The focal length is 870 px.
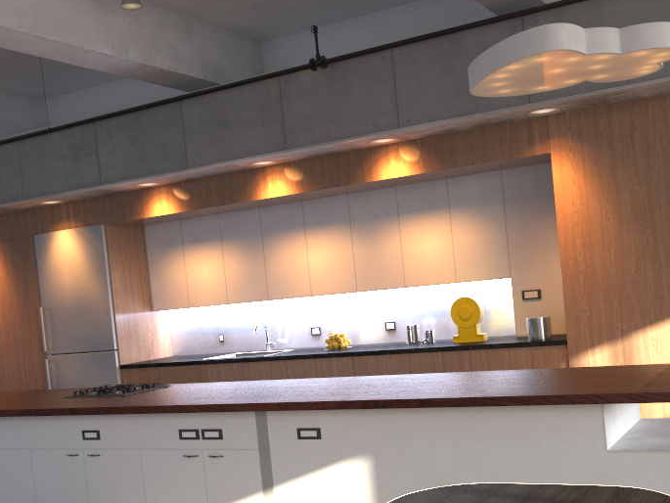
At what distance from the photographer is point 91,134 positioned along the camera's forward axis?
8042mm

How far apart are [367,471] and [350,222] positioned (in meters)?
3.42

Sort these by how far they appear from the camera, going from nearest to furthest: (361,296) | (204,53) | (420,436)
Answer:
(420,436), (204,53), (361,296)

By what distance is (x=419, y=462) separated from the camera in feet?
15.3

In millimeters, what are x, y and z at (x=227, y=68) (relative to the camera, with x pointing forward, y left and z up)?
(7859, 952, 1607)

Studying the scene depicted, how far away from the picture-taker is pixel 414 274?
7594 millimetres

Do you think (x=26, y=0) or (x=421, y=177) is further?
(x=421, y=177)

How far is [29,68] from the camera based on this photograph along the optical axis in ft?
28.1

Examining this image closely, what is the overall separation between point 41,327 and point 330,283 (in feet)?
10.4

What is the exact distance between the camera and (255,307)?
8.72 meters

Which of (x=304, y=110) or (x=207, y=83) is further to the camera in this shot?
(x=207, y=83)

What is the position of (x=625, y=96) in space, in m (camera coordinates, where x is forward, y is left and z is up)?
(6.01, -2.00, 1.07)

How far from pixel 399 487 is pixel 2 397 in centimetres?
391

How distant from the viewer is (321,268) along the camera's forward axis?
806 cm

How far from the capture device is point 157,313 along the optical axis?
9.13 metres

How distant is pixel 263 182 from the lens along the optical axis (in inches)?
304

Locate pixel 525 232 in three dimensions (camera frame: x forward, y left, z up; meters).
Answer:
(7.09, -1.57, 0.16)

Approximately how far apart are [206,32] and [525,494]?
239 inches

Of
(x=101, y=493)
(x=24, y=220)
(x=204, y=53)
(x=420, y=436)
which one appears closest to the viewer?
(x=420, y=436)

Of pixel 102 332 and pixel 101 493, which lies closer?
pixel 101 493

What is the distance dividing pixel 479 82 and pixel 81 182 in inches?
177

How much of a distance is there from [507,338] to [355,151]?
2.00 meters

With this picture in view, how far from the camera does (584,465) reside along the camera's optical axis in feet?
13.9
